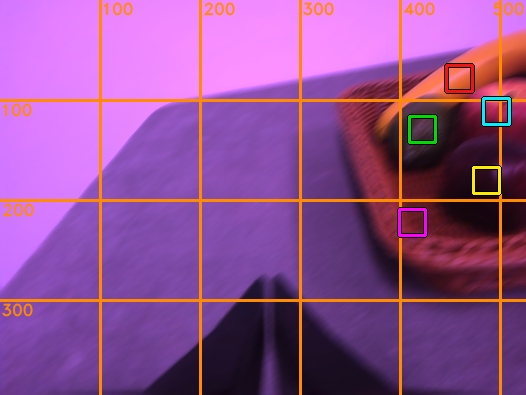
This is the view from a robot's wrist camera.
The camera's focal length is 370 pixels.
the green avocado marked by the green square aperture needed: 5.2 cm.
